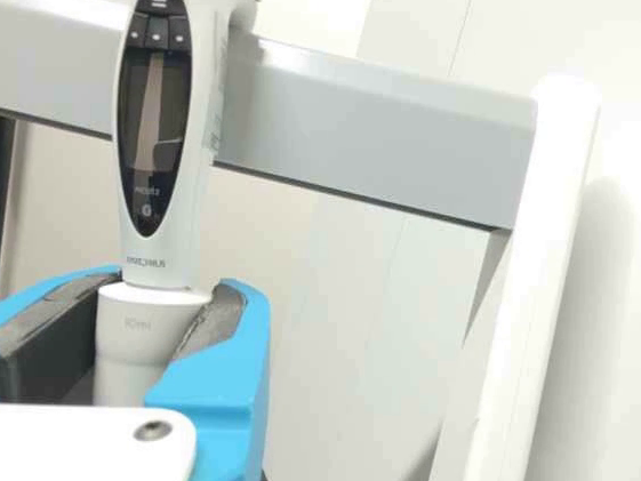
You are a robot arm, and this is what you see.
Operator: Locate a grey horizontal crossbar and estimate the distance from the camera (inches). Return JSON.
Robot: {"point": [379, 135], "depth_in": 7.3}
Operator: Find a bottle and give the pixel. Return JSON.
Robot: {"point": null}
